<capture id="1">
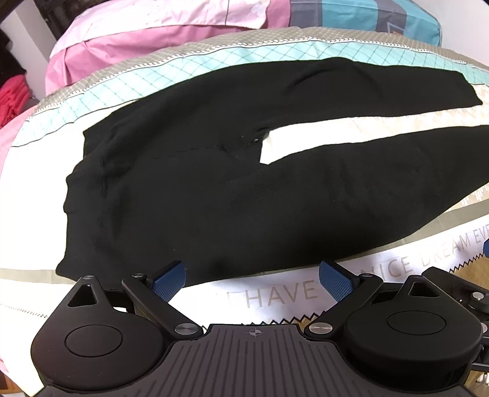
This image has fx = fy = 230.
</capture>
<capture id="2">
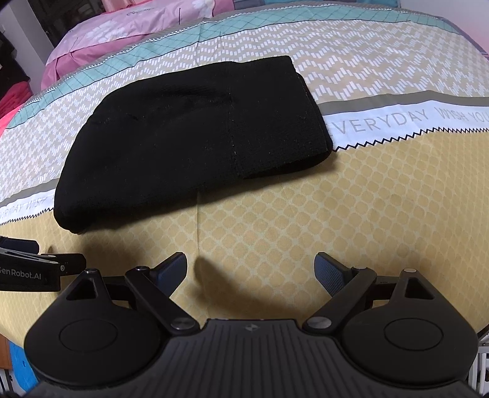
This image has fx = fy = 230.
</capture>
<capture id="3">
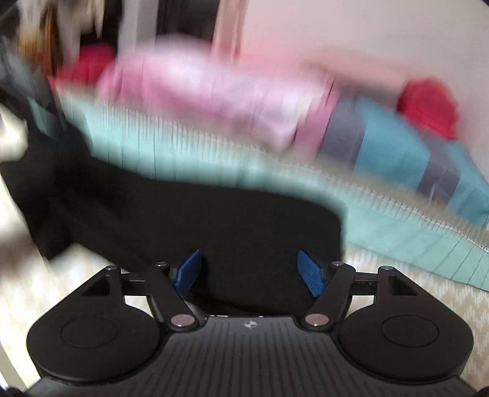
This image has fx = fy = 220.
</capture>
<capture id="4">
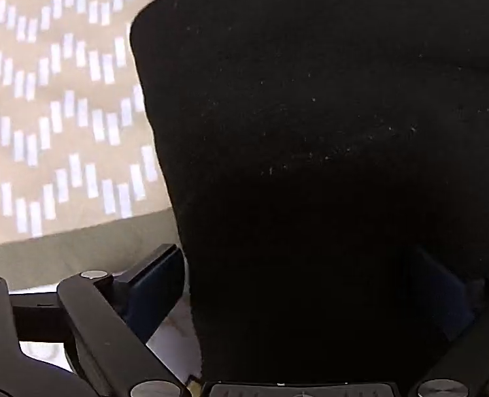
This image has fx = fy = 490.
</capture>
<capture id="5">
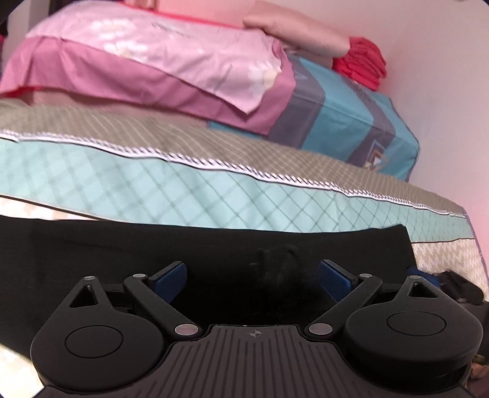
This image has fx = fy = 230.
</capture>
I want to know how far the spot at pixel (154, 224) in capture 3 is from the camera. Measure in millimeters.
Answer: Close to 185 mm.
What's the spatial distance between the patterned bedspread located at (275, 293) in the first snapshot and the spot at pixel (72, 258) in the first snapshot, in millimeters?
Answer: 256 mm
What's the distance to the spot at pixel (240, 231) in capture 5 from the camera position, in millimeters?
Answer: 240 mm or so.
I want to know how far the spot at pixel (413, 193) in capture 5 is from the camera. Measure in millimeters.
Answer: That's 457 mm.
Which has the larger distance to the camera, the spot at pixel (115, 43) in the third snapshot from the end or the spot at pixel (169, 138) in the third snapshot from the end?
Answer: Farther: the spot at pixel (115, 43) in the third snapshot from the end
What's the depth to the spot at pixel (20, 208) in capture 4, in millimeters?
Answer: That's 189 mm.
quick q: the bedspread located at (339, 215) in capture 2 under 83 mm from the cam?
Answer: no
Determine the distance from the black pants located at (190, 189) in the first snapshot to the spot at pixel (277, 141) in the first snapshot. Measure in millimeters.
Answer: Around 123 mm.
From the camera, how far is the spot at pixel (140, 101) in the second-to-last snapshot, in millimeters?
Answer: The depth is 208 mm.
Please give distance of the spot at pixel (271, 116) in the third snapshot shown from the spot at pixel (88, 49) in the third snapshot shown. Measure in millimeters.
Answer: Best guess: 2008 mm.
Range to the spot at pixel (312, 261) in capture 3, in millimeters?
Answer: 112 mm.
